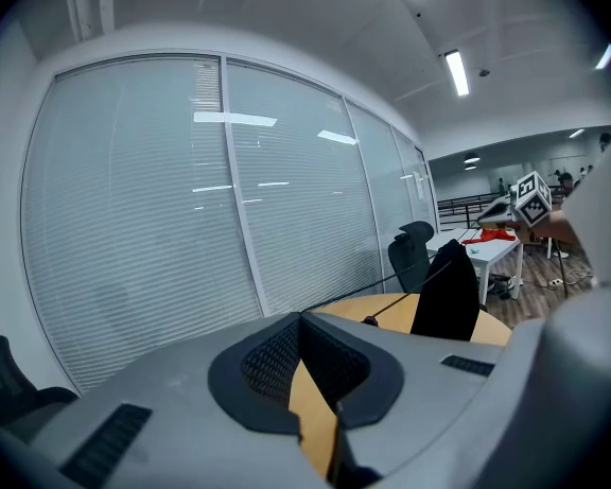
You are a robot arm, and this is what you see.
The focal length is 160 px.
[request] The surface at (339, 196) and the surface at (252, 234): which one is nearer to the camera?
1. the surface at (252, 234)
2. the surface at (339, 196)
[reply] 1
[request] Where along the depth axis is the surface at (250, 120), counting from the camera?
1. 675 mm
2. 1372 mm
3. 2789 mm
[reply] 1
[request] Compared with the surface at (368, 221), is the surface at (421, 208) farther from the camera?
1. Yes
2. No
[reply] 1
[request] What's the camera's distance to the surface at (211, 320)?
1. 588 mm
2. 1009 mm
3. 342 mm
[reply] 1
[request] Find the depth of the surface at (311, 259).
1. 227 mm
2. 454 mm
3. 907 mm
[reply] 3
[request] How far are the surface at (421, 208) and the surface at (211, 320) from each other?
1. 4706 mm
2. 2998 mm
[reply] 2
